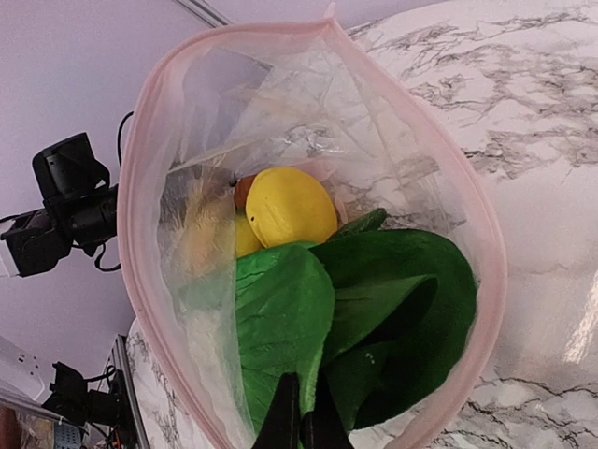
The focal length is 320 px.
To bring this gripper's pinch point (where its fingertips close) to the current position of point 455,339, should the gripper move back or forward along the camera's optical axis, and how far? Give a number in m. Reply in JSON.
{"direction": "forward", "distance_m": 0.047}

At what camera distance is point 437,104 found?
25.2cm

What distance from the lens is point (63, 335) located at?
0.574 meters

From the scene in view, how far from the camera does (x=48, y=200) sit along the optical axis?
29.2 centimetres

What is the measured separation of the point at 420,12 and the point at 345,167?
0.828 feet

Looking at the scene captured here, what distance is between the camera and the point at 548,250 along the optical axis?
0.466ft

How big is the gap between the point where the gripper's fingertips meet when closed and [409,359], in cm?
7.5

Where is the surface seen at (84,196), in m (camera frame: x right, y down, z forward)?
(-0.237, -0.029, 0.316)

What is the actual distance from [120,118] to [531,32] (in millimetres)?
675

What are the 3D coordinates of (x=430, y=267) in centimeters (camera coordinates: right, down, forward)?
(7.3, 2.4, 15.8)

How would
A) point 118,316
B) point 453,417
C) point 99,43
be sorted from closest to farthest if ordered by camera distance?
point 453,417
point 99,43
point 118,316

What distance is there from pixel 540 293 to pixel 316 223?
155 mm

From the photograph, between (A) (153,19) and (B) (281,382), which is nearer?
(B) (281,382)

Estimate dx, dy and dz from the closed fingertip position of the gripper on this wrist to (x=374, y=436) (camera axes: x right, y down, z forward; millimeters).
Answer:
(52, 85, 76)

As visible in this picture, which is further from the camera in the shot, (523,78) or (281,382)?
(523,78)

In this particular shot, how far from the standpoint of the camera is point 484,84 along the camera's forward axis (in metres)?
0.219

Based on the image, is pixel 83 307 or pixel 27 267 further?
pixel 83 307

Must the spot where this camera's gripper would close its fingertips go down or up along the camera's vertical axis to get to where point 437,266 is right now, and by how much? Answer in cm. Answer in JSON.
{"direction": "up", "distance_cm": 2.8}

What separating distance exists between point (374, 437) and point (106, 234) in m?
0.334

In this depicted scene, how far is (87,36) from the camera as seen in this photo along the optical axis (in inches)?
19.35

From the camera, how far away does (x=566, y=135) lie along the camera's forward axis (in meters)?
0.152

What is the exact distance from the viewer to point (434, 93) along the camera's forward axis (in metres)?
0.259

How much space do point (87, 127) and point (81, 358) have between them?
52.4 centimetres

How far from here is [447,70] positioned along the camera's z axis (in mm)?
258

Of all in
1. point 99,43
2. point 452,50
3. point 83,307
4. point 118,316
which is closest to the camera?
point 452,50

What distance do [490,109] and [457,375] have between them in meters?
0.193

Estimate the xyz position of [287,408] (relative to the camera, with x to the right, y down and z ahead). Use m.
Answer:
(-0.001, 0.046, 0.070)
